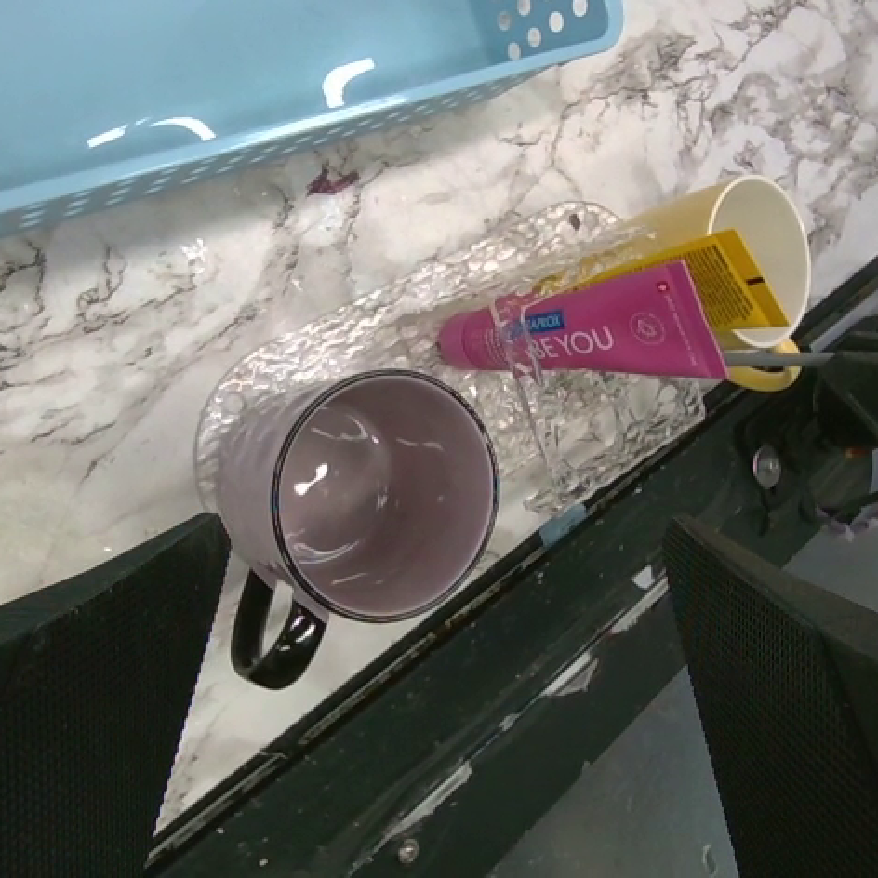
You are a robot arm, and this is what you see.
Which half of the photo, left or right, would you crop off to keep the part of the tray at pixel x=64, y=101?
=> Right.
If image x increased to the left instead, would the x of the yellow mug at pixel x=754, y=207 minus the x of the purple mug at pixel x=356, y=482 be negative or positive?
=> Negative.
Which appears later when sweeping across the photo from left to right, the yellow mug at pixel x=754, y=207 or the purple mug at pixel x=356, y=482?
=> The yellow mug.
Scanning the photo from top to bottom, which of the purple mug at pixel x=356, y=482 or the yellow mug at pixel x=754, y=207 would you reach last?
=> The purple mug.
